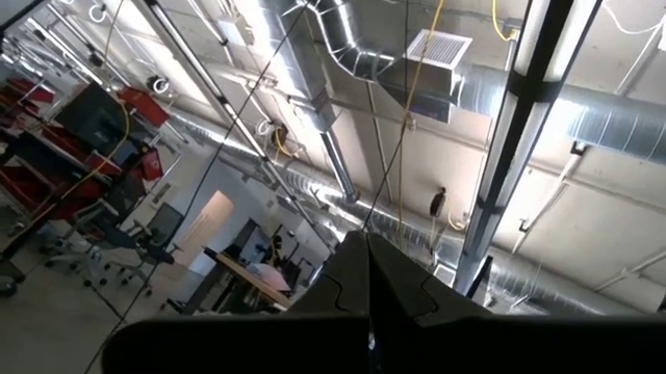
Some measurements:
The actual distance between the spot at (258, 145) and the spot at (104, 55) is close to 2.29 m.
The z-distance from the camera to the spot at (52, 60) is 4.17 m.
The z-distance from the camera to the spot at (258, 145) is 4.49 m.
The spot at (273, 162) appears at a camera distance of 4.69 m.
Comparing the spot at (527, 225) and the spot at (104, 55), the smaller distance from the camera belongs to the spot at (527, 225).
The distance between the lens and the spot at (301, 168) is 4.67 m.
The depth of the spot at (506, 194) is 2.08 m.
